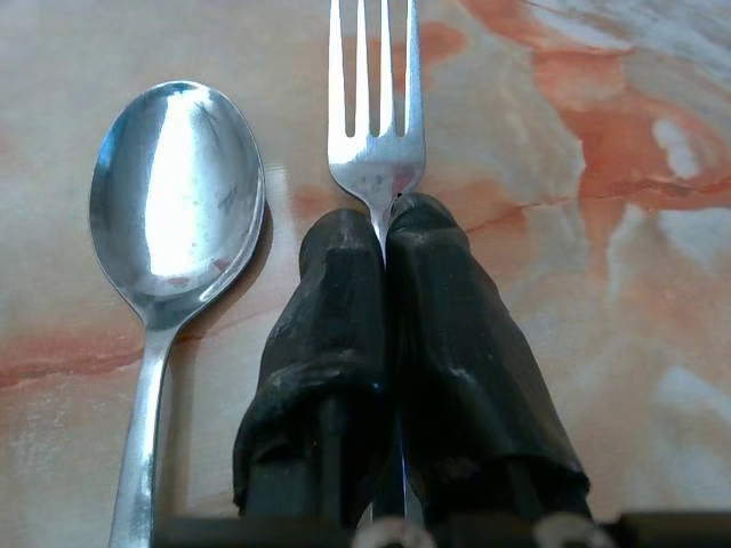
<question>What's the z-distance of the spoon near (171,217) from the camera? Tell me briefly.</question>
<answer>From the viewpoint of this photo, the spoon near (171,217) is 4.4 in away.</answer>
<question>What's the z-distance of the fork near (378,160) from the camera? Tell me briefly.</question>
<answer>From the viewpoint of this photo, the fork near (378,160) is 4.9 in away.</answer>
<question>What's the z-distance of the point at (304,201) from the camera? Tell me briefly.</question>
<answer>From the viewpoint of this photo, the point at (304,201) is 4.7 in away.</answer>
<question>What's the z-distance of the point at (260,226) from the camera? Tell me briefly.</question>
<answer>From the viewpoint of this photo, the point at (260,226) is 4.4 in away.</answer>
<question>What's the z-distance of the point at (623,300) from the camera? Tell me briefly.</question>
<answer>From the viewpoint of this photo, the point at (623,300) is 4.7 in away.</answer>
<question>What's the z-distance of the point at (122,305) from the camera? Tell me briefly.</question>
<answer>From the viewpoint of this photo, the point at (122,305) is 4.2 in away.</answer>
